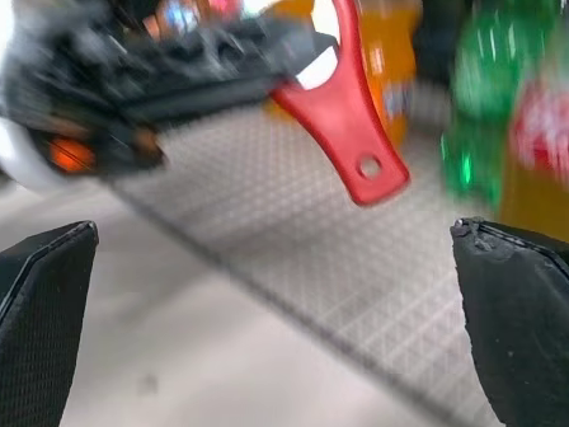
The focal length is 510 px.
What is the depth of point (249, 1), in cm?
16.3
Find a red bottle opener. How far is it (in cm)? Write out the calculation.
Pixel: (327, 101)
Edges: (274, 100), (361, 55)
Apparent size = sqrt((361 - 274)**2 + (100 - 55)**2) = 98 px
Real size ~ 3.0 cm
Depth = focal length * real size / apparent size = 510 * 3.0 / 98 = 15.6 cm
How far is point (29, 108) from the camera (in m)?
0.153
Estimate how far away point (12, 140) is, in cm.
15.7
